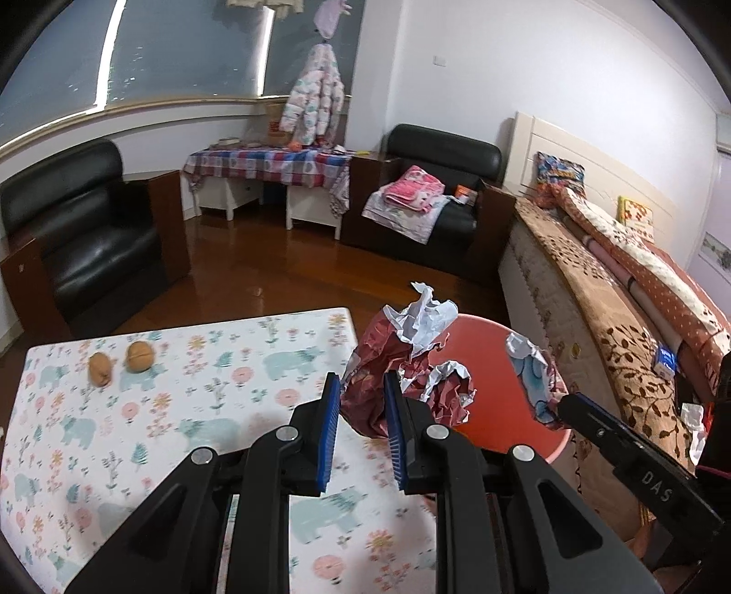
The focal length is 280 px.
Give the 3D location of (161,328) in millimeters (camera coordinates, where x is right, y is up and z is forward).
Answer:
(-829, -75, 940)

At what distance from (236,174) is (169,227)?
0.825m

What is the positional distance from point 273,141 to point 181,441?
2040 millimetres

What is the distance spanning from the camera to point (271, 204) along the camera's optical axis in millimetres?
2181

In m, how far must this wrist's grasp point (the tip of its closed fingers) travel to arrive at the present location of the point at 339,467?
0.133

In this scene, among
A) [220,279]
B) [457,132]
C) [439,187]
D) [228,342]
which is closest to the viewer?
[228,342]

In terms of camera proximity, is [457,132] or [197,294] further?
[457,132]

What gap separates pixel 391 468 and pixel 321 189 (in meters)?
1.628

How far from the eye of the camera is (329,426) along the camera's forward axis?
3.40 inches

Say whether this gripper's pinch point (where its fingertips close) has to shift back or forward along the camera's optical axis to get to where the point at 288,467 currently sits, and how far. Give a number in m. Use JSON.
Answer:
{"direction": "back", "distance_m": 0.061}

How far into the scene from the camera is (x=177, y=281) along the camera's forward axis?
1198mm

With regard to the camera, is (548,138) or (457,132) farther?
(457,132)

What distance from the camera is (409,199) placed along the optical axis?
4.381 ft

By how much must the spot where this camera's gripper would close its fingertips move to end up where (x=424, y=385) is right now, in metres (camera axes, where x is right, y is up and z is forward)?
(0.030, -0.003, 0.004)

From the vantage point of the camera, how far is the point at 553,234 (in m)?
0.954

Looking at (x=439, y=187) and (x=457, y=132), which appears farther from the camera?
(x=457, y=132)

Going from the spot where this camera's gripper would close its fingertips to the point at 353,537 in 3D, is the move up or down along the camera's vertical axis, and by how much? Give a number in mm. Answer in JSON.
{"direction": "down", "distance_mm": 140}

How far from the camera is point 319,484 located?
66mm

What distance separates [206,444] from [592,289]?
2.854 feet

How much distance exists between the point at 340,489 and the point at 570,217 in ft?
5.164

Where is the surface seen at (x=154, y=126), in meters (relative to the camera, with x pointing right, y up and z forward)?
(-1.367, 1.202, 1.160)

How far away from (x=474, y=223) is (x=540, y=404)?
1.390 m

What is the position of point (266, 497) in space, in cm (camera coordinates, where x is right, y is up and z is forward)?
(-2.3, -4.4, 5.4)

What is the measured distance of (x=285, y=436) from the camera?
7.7 cm

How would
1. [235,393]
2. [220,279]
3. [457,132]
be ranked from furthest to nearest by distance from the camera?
[457,132] → [220,279] → [235,393]

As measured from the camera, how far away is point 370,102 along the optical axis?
5.394ft

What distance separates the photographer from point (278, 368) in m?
0.291
